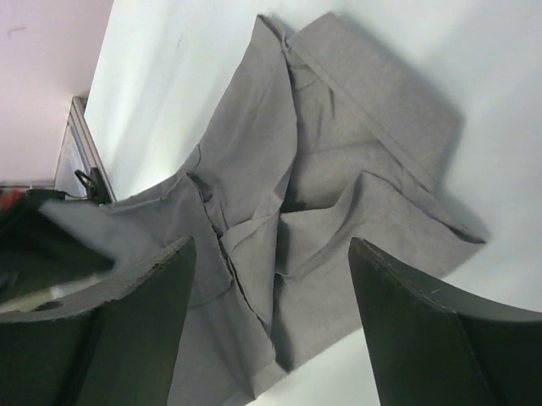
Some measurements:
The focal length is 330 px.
Prompt: Is pixel (60, 286) at a shallower depth than pixel (88, 324)?
Response: nope

Prompt: Distance between pixel (168, 39) and the grey shirt at (339, 169) please
Tell me briefly.
Response: Somewhere around 13.8 inches.

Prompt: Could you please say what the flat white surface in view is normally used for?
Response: Supporting things placed on it

Prompt: Quick one: depth of the grey shirt at (339, 169)? Answer in a sentence.
Response: The depth is 10.4 inches.

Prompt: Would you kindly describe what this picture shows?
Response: A crumpled piece of grey fabric, apparently a garment, lies on a white surface in front of two dark gripper fingers, with a blurry dark object at the left edge.

Prompt: What's the camera's distance to pixel (201, 167)? Tell me briefly.
Response: Roughly 15.1 inches from the viewpoint.

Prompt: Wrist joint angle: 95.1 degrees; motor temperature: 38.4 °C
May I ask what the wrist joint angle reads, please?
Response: 95.1 degrees

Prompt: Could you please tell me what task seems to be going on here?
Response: Handling or folding cloth

